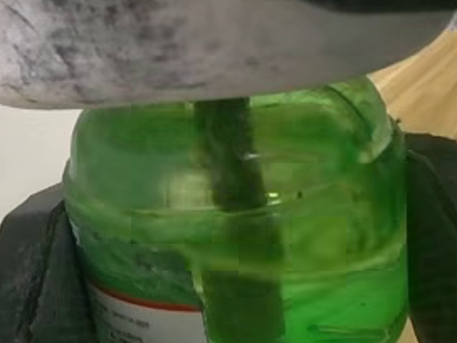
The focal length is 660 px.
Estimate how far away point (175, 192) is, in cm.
7.1
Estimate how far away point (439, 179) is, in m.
0.078
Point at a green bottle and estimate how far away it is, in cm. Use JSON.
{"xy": [239, 224], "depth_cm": 7.0}
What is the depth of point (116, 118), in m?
0.076
